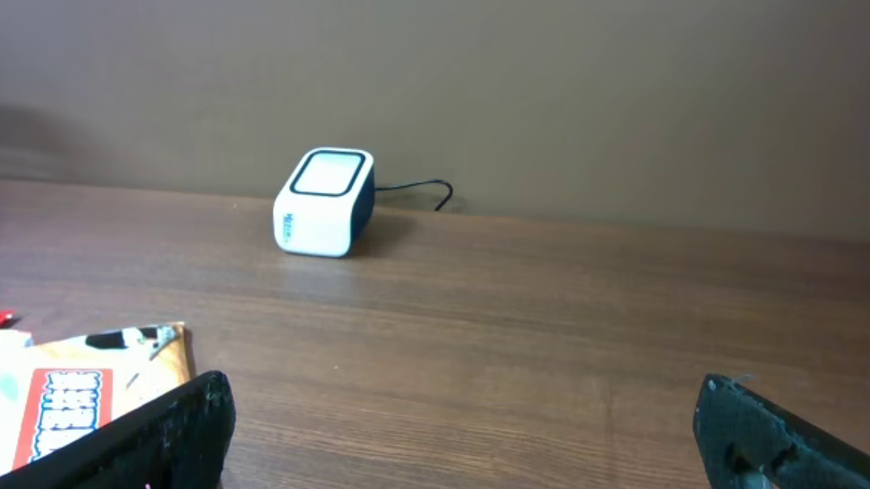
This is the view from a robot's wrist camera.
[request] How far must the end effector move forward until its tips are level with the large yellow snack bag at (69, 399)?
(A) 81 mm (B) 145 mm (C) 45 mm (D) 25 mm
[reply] (B) 145 mm
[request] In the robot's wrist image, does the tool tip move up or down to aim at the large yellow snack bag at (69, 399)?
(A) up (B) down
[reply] (B) down
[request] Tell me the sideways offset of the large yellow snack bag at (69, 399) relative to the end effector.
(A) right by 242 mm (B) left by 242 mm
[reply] (B) left by 242 mm
